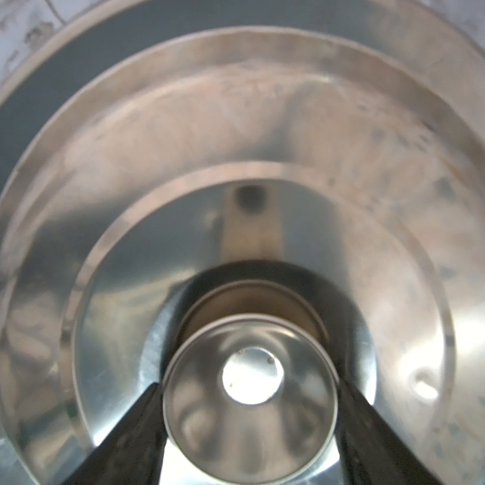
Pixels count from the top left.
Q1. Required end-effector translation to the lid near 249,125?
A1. Head 2 mm to the left, 78 mm up and 45 mm forward.

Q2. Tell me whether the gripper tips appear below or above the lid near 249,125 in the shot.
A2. In the shot, the gripper tips are below the lid near 249,125.

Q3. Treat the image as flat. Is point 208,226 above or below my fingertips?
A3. Point 208,226 appears above the fingertips in the image.

